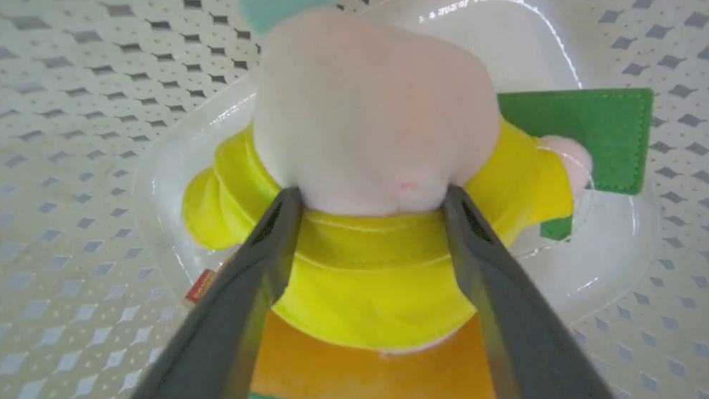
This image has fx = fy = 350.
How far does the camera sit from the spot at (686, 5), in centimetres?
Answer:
approximately 9.6 cm
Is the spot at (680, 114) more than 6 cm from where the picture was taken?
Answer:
yes
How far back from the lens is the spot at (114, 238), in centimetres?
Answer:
approximately 17.7 cm
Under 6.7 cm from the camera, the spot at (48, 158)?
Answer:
no
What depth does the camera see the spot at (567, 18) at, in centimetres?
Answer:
approximately 13.4 cm
